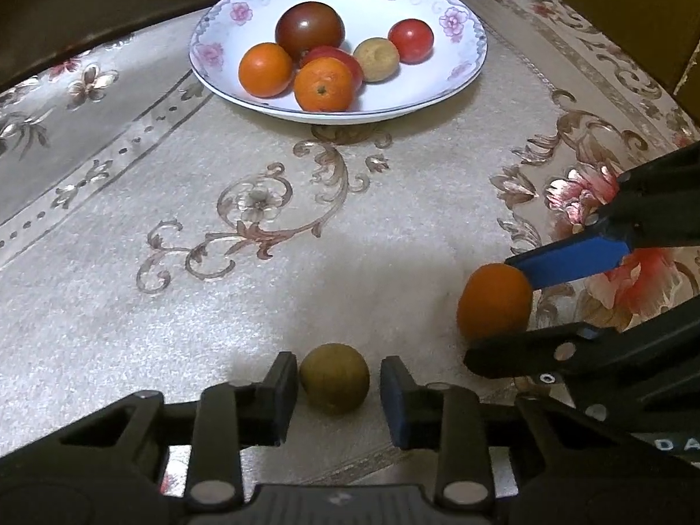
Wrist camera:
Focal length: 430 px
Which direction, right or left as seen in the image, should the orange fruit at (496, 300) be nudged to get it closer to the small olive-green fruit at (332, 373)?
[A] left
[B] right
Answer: [A] left
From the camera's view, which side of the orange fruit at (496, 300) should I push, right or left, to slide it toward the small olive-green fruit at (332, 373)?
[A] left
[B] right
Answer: [B] right
